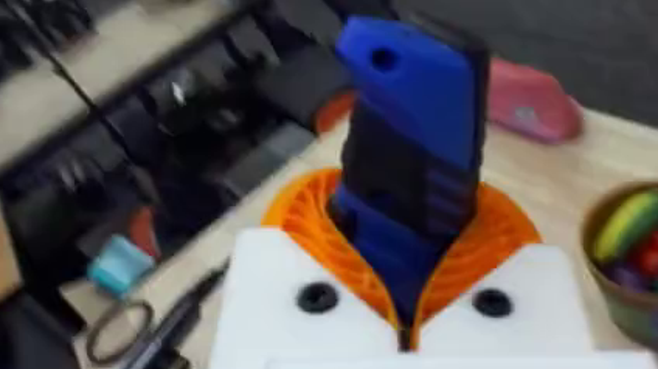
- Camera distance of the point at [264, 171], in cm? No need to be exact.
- Roughly 132 centimeters
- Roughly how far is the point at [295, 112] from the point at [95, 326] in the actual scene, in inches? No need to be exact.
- Roughly 40 inches
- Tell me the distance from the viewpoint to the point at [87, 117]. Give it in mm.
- Roughly 2071 millimeters
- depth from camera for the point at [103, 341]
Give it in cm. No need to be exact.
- Roughly 89 centimeters
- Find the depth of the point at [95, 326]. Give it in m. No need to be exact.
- Roughly 0.91 meters
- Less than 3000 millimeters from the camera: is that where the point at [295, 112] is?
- Yes
